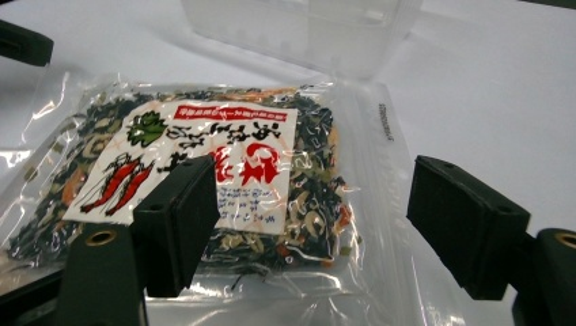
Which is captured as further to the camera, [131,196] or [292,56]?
[292,56]

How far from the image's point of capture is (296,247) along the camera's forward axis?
14.6cm

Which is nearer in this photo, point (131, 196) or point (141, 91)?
point (131, 196)

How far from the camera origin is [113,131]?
0.625ft

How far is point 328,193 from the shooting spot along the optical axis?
0.536ft

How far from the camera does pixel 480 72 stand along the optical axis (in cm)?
25.0

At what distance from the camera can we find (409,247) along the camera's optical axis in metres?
0.152

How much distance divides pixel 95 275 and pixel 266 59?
0.248 metres

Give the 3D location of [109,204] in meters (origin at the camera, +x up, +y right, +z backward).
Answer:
(-0.022, -0.095, -0.157)

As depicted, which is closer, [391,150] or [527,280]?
[527,280]

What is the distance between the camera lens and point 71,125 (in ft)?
0.693

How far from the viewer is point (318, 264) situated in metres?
0.145

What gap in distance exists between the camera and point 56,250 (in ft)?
0.473

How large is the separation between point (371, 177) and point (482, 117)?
10.6cm

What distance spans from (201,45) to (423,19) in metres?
0.235

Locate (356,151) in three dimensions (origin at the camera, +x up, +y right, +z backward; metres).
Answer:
(0.008, 0.046, -0.196)

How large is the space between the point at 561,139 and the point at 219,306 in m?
0.240

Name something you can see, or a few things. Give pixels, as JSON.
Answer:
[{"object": "clear plastic tub", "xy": [306, 27]}]
